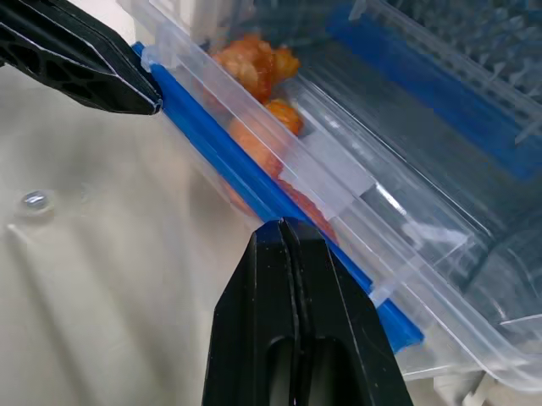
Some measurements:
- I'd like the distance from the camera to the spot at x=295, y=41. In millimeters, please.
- 240 millimeters
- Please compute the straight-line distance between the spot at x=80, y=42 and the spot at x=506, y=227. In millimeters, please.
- 244 millimeters
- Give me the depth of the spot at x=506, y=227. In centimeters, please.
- 20.8 centimeters
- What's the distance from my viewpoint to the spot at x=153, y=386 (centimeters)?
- 13.4 centimeters
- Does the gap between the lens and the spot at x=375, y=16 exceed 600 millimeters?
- no
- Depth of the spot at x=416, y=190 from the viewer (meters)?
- 0.213 meters
